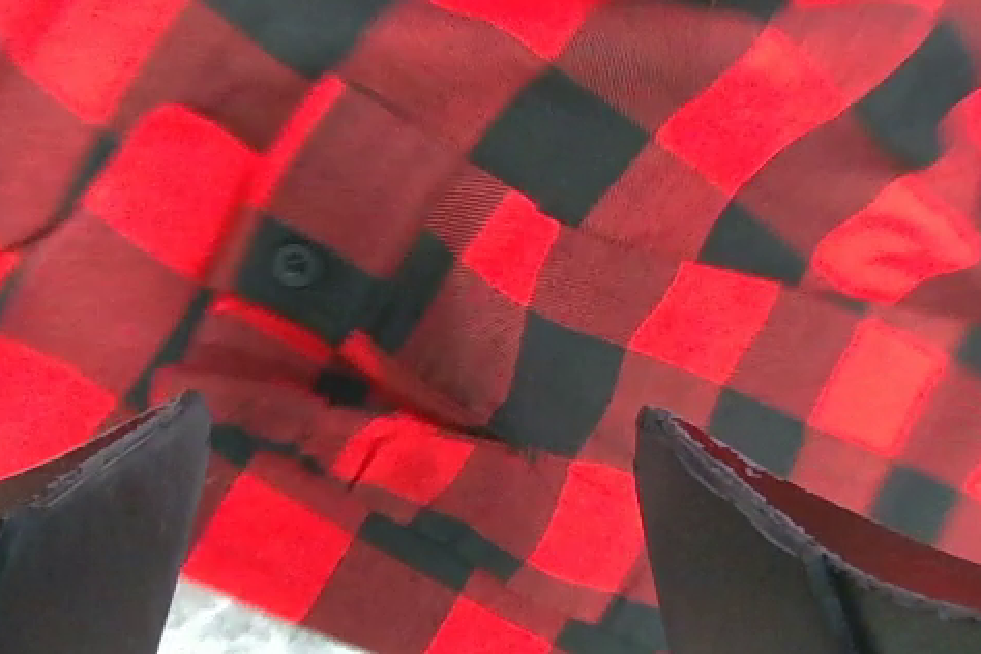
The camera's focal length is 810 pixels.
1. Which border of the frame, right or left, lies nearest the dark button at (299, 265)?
Left.
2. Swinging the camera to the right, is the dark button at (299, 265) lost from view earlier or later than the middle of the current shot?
Earlier.
